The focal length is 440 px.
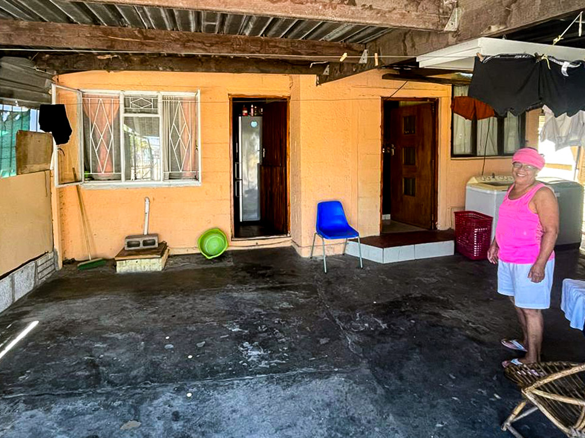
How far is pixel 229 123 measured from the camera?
588 cm

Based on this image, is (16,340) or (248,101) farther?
(248,101)

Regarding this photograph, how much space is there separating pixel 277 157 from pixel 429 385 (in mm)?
4313

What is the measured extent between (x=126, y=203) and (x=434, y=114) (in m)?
4.40

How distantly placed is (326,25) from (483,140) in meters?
4.02

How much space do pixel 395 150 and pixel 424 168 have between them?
0.85 meters

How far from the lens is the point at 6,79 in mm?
4119

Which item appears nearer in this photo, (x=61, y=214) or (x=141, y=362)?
(x=141, y=362)

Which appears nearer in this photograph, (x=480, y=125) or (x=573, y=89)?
(x=573, y=89)

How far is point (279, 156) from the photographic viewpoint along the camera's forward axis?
643 centimetres

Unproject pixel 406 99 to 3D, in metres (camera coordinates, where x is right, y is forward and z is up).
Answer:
(1.60, 6.22, 1.68)

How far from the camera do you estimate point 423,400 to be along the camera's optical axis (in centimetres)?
261

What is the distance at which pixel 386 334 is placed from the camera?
3505mm

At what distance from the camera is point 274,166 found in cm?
663

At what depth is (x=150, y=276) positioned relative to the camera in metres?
5.08

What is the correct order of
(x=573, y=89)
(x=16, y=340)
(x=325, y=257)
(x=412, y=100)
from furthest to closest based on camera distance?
(x=412, y=100)
(x=325, y=257)
(x=16, y=340)
(x=573, y=89)

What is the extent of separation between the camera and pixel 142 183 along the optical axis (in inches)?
223

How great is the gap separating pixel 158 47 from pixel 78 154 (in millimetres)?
2180

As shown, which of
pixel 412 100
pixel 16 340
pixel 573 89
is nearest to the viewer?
pixel 573 89

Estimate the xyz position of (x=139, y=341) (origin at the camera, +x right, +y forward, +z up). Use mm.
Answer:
(-1184, 3435, -946)

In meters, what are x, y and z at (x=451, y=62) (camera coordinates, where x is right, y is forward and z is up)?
(1.27, 3.56, 1.26)

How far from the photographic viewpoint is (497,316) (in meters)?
3.84

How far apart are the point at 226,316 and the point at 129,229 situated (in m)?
2.52
